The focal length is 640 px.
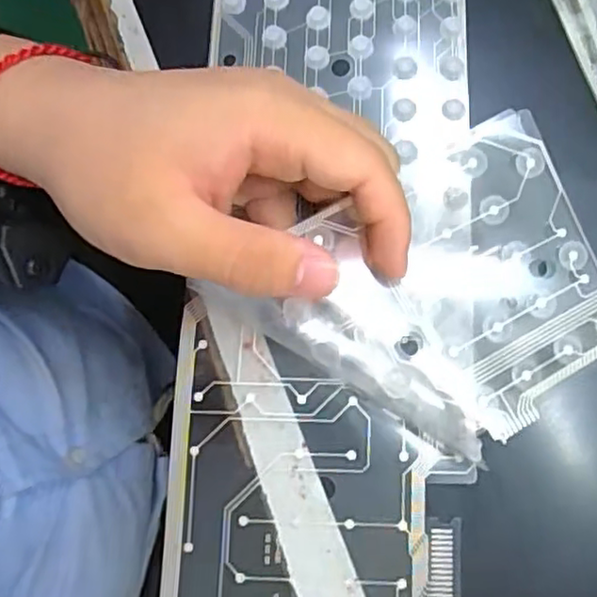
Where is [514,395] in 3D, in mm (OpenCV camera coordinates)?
(76, 32, 222)

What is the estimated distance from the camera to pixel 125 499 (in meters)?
0.390

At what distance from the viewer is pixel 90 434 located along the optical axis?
369 mm

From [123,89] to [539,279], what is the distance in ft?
0.528

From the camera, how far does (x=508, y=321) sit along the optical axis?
22.8cm

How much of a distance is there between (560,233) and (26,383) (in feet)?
0.891

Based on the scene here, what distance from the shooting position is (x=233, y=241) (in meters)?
0.193

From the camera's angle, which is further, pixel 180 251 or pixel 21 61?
pixel 21 61

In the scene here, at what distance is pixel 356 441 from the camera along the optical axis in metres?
0.244

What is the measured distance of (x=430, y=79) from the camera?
0.257 m

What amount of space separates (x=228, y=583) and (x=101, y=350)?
19.7 cm

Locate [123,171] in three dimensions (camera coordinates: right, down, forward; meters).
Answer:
(-0.052, -0.040, 0.200)

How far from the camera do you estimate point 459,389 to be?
0.222 metres

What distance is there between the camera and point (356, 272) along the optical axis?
22.7cm

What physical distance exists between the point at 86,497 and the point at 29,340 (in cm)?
8.8

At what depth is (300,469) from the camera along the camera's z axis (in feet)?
0.807

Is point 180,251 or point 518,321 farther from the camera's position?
point 518,321

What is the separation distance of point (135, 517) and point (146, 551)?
34mm

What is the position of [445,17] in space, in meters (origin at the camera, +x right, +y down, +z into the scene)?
(0.066, -0.125, 0.264)

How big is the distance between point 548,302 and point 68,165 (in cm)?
17.2

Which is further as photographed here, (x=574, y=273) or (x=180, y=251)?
(x=574, y=273)
